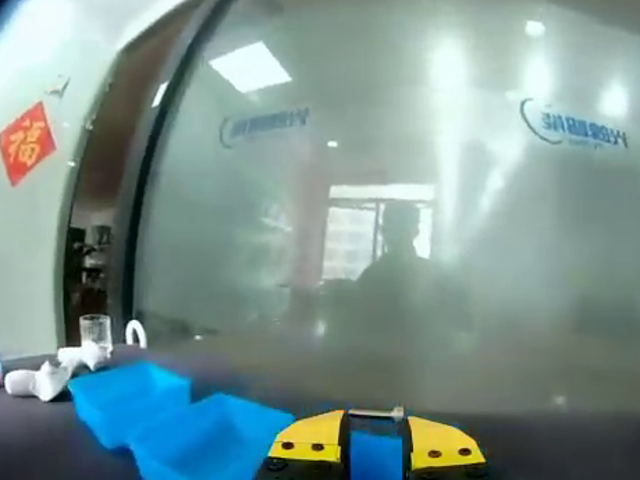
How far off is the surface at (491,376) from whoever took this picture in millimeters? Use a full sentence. From where the picture was taken, the surface at (491,376) is about 375 mm away.
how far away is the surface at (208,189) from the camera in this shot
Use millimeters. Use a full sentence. The camera sees the surface at (208,189) at a depth of 646 mm.
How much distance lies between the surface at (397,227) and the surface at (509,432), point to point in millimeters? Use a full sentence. The straight-line distance between the surface at (397,227) and the surface at (509,432) is 368 mm.
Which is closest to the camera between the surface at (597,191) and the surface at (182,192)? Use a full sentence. Comparing the surface at (597,191) with the surface at (182,192), the nearer to the camera is the surface at (597,191).
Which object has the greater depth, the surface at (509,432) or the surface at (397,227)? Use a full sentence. Given the surface at (509,432) and the surface at (397,227), the farther one from the lens is the surface at (397,227).
